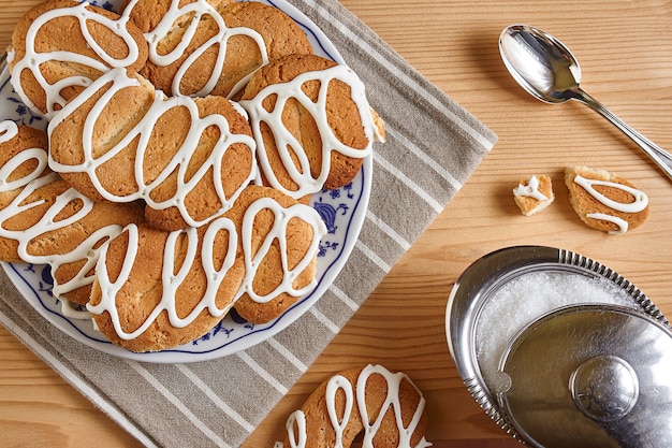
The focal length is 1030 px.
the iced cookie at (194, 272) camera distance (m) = 0.504
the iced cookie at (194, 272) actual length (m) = 0.120
